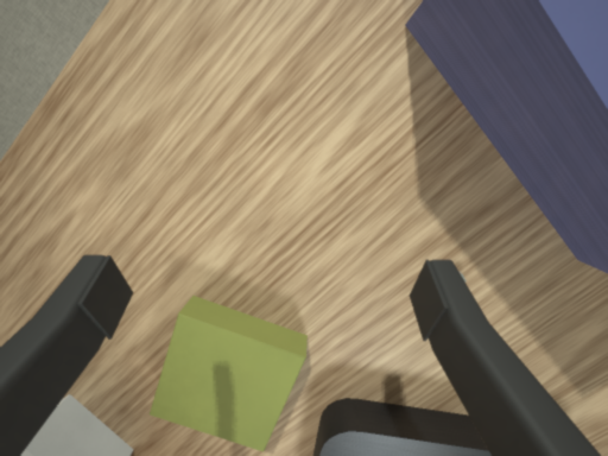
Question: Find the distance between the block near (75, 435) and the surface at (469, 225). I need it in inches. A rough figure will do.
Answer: My estimate is 12 in.

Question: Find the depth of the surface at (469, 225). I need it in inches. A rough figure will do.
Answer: That's 7 in.

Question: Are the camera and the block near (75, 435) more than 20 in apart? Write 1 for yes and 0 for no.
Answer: 0

